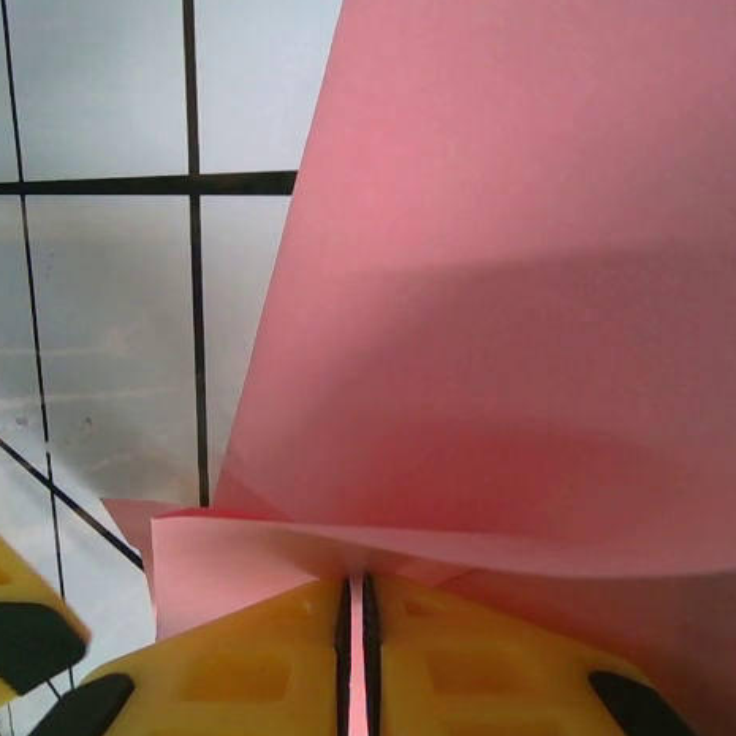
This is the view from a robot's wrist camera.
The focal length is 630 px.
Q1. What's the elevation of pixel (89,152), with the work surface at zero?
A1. 0.0 centimetres

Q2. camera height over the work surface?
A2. 7.0 centimetres

